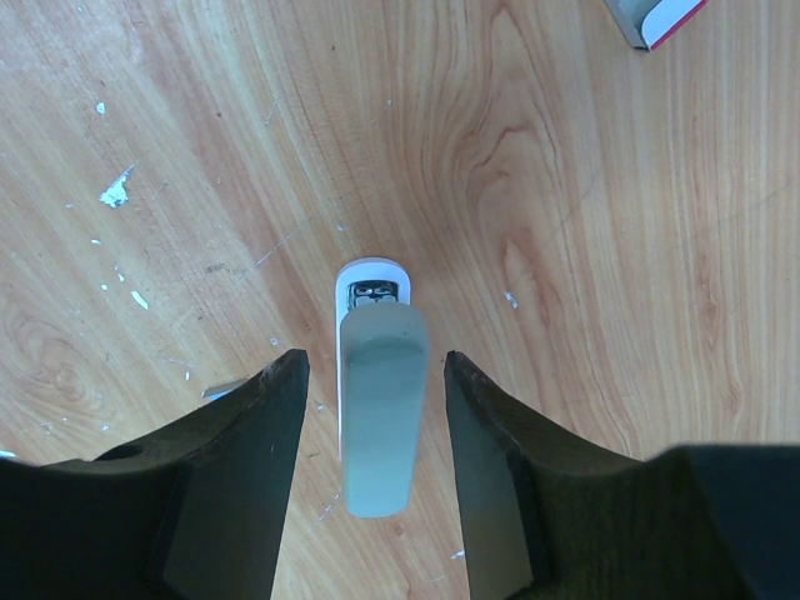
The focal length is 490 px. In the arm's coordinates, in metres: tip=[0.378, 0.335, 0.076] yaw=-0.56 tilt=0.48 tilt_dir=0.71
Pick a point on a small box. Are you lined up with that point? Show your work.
Small box: pixel (648, 21)
Going straight down, the gripper lands at: (374, 359)
Offset right in the picture: about 0.098 m
Offset up in the picture: about 0.098 m
Picture right, in the arm's axes = (cos(yaw), sin(yaw)) = (cos(-0.56), sin(-0.56)) = (0.847, -0.531)
Picture up, in the arm's axes = (-sin(yaw), cos(yaw)) = (0.531, 0.847)
Move = offset right * picture right + offset up * picture up = 0.098 * (0.847, -0.531) + 0.098 * (0.531, 0.847) = (0.135, 0.031) m
New position = tip + move = (0.378, 0.335) + (0.135, 0.031) = (0.513, 0.366) m
Distance to move = sqrt(0.135^2 + 0.031^2) = 0.139 m
Lined up (within 0.02 m)? 0.139 >= 0.02, so no
